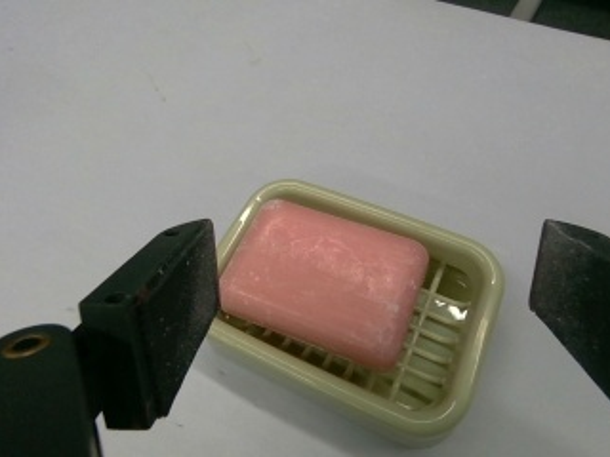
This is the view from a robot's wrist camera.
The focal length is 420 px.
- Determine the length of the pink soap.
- Roughly 7.4 cm
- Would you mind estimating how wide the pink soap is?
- Roughly 5.1 cm
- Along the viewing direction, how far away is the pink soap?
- Roughly 16.2 cm
